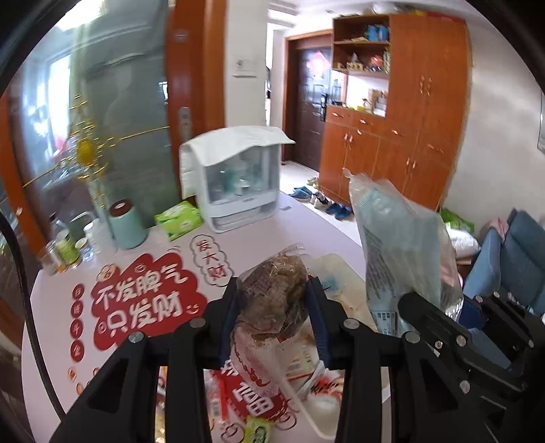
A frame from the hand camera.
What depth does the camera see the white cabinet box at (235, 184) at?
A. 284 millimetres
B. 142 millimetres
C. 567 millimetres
C
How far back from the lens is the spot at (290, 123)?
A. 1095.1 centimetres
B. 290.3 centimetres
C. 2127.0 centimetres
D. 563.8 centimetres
B
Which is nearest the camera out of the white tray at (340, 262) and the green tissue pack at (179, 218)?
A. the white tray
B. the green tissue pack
A
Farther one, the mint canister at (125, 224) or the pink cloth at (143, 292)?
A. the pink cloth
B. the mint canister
B
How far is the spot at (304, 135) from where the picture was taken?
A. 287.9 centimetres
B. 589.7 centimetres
A
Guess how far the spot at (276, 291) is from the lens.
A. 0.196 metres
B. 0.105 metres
B
